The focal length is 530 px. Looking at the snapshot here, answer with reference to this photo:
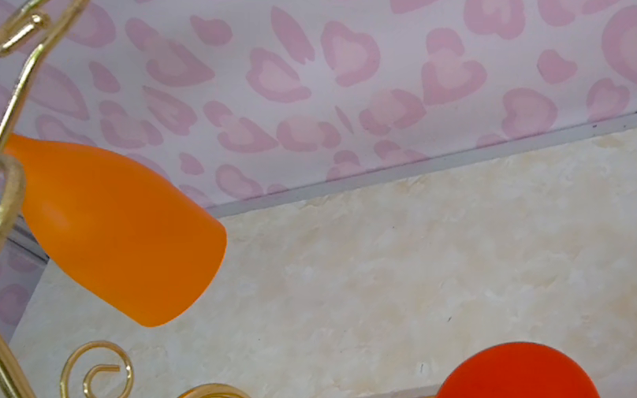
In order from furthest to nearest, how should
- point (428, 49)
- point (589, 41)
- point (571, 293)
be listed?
point (428, 49)
point (589, 41)
point (571, 293)

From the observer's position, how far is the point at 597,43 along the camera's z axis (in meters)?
0.458

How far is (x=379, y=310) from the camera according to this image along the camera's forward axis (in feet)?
1.648

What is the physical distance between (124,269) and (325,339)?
0.229 m

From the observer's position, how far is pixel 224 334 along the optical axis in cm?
60.3

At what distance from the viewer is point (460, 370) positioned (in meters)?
0.241

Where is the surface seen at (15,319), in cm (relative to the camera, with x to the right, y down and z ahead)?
(-45.5, 18.6, 93.1)

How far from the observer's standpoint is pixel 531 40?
1.559 feet

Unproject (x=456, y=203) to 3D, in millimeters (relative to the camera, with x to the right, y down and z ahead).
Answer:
(140, 4, 526)

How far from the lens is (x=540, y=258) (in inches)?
17.16

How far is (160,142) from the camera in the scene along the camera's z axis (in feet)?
2.359

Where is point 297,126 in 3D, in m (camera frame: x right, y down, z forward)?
(-0.017, -0.070, 0.635)

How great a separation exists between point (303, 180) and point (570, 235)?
355 millimetres

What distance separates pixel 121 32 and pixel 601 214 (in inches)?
19.13

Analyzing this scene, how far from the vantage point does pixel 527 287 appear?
16.80 inches

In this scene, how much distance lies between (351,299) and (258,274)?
0.458ft

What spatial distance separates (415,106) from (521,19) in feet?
0.452

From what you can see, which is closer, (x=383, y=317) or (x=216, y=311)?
(x=383, y=317)

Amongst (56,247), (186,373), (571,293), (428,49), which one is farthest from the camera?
(186,373)

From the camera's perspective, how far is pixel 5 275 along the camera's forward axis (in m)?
0.935

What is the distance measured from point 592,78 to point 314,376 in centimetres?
37.3

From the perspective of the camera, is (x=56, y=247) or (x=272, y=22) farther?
(x=272, y=22)

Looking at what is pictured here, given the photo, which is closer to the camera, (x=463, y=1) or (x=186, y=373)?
(x=463, y=1)
